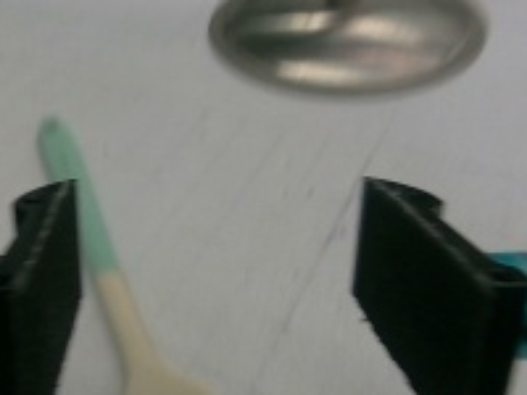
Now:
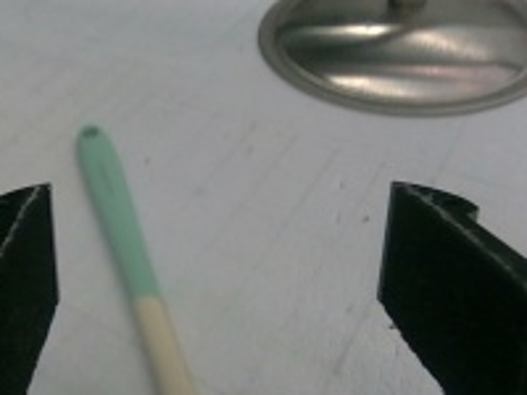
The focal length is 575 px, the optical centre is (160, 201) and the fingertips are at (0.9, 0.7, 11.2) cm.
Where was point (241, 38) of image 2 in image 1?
[192, 33]
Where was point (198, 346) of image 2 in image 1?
[157, 313]
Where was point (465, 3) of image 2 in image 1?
out of view
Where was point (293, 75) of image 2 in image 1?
[241, 66]
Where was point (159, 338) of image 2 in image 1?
[121, 309]
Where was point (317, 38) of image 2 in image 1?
[264, 32]
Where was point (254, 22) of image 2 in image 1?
[204, 18]
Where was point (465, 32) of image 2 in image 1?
[398, 21]
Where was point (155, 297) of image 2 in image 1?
[117, 272]
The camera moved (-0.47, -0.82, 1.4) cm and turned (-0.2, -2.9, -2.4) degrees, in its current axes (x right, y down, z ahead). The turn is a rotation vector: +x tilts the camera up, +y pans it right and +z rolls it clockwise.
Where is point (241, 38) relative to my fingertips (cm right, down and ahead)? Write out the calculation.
In image 1: (192, 33)
Lens distortion: small, but there's too little parallax to triangulate reliably
Depth by eye ≈ 31.8 cm
Right of the camera = (x - centre x) · depth / focal length = (241 - 160) · 31.8 / 575 = 4.5 cm
Down from the camera = (y - centre y) · depth / focal length = (38 - 201) · 31.8 / 575 = -9.0 cm
Offset = (right, down, depth) - fingertips = (4.5, -9.0, 31.8) - (0.9, 0.7, 11.2) = (3.6, -9.7, 20.6) cm
Between the fingers? no
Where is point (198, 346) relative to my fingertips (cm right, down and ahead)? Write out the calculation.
In image 1: (157, 313)
Lens distortion: small
Without the rotation = (157, 313) rotated by (0.2, 2.9, 2.4) degrees = (181, 311)
Disparity in y = 311 - 346 = -35 px
Pixels from centre = 311 - 201 = 110 px
Depth = (focal length · move down - pixels from centre · move ahead) / disparity = (575 · (-0.82) - 110 · 1.4) / (-35) = (-471.5 - 154) / (-35) = -625.5 / (-35) = 17.9 cm
Right of the camera = (x - centre x) · depth / focal length = (198 - 160) · 17.9 / 575 = 1.2 cm
Down from the camera = (y - centre y) · depth / focal length = (346 - 201) · 17.9 / 575 = 4.5 cm
Offset = (right, down, depth) - fingertips = (1.2, 4.5, 17.9) - (0.9, 0.7, 11.2) = (0.3, 3.8, 6.7) cm
Between the fingers? no
